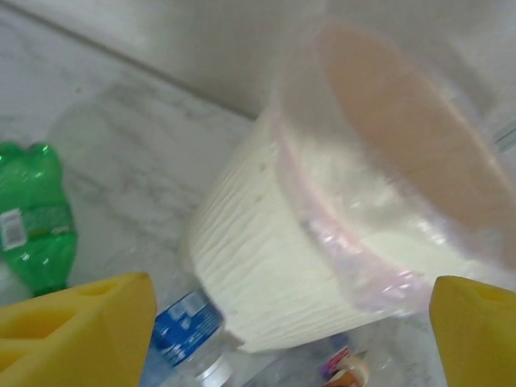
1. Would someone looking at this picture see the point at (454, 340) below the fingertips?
yes
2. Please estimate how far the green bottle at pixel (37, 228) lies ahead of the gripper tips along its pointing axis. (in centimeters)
17.1 centimeters
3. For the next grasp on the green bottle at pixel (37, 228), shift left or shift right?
left
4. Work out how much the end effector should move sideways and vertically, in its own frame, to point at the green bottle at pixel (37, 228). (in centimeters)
22.1 centimeters left and 11.1 centimeters down
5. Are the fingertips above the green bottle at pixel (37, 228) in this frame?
no
